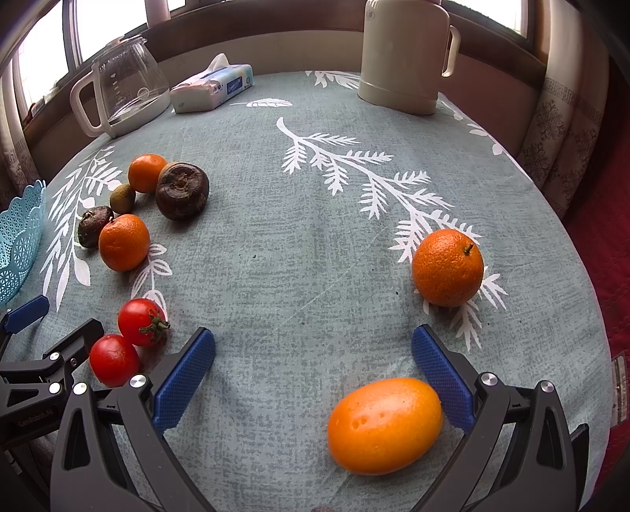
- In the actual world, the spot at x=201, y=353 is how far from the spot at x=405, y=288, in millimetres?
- That's roughly 107 millimetres.
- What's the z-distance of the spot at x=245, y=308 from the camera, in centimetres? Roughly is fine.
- I'd estimate 12 centimetres.
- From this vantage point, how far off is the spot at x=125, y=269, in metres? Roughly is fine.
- I'd say 0.13 metres.
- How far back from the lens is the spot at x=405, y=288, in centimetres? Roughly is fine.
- It's 12 centimetres away.
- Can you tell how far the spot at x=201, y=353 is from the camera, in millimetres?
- Around 94 millimetres.
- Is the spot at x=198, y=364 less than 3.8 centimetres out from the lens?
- no
